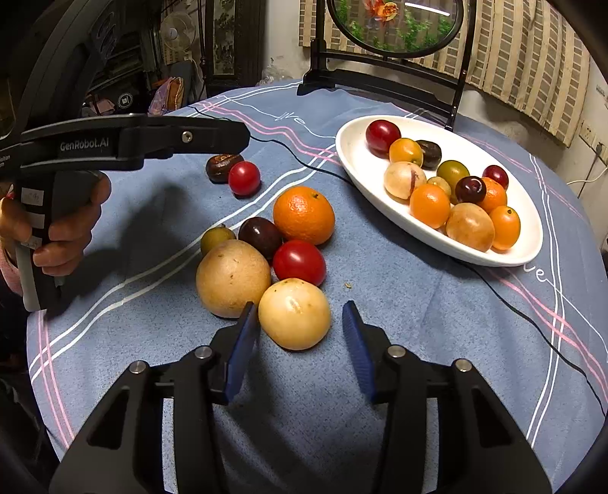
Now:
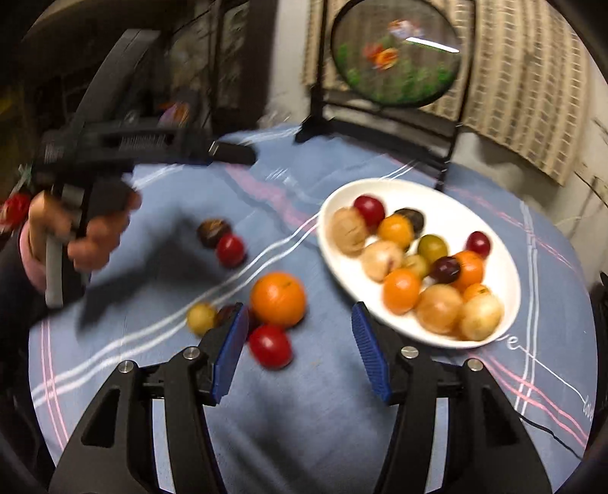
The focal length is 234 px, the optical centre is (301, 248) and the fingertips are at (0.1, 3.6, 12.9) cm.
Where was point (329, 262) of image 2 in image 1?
[353, 178]
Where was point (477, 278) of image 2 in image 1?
[501, 202]
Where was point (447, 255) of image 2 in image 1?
[470, 176]
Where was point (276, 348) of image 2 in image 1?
[308, 261]
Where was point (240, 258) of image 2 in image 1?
[256, 184]
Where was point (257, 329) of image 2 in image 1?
[283, 245]
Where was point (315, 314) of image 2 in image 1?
[342, 235]
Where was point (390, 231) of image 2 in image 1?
[409, 154]
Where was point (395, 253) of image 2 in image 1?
[418, 171]
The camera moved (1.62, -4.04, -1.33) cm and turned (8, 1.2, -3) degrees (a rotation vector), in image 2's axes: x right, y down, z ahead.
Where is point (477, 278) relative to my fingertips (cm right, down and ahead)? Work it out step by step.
Same point in image 1: (501, 202)
Lens distortion: too large to triangulate
Depth by eye ≈ 17.9 cm
Right of the camera ≈ 17.1 cm
Down from the camera ≈ 2.9 cm
From the fingertips = (right, down, depth) − fingertips = (17.1, 2.9, 17.9) − (0.1, 3.6, 12.9) = (17.0, -0.7, 5.0) cm
Between the fingers? no
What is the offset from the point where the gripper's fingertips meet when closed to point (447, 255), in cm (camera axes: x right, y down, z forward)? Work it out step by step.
Same point in image 1: (470, 176)
Lens distortion: too large to triangulate
Depth by eye ≈ 18.7 cm
Right of the camera ≈ 13.6 cm
Down from the camera ≈ 0.7 cm
From the fingertips = (right, down, depth) − fingertips = (13.6, 0.7, 18.7) − (0.1, 3.6, 12.9) = (13.5, -2.9, 5.8) cm
Between the fingers? no
